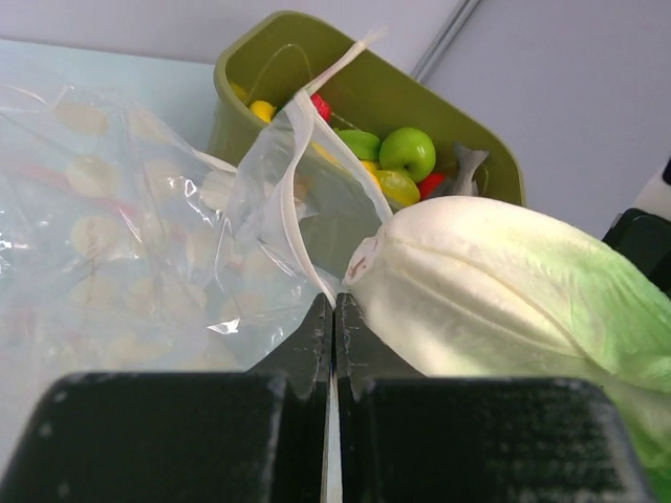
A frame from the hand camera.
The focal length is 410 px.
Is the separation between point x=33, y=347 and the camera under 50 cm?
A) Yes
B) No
A

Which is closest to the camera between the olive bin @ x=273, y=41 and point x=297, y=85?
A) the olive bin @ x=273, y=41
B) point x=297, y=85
A

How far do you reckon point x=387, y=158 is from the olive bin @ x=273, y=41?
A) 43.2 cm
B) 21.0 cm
B

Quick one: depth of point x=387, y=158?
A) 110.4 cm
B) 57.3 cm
B

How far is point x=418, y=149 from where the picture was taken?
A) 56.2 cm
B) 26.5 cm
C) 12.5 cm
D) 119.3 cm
A

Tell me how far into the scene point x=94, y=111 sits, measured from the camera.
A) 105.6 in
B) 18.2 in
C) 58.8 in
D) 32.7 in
B

